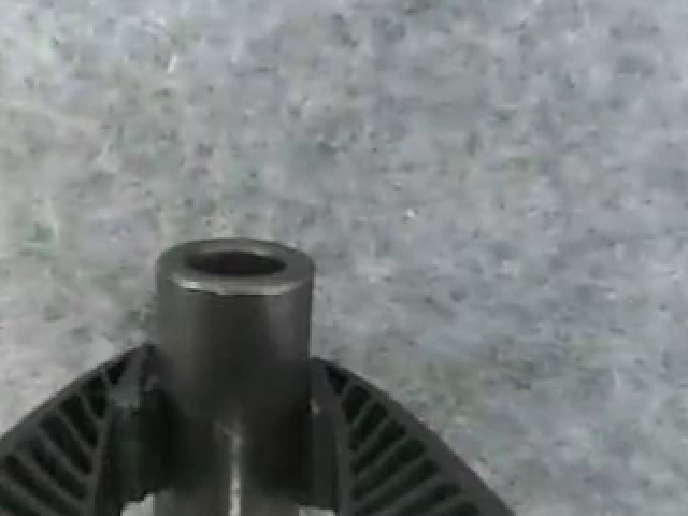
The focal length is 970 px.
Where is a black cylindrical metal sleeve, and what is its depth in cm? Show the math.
Pixel: (233, 299)
Edge pixels: (167, 397), (307, 402)
Apparent size = sqrt((307 - 167)^2 + (402 - 397)^2) = 140 px
Actual size ≈ 1.7 cm
Depth = focal length * actual size / apparent size = 970 * 1.7 / 140 = 11.8 cm
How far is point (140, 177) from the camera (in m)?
0.143
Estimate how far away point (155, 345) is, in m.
0.123
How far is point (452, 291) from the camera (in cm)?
14.0
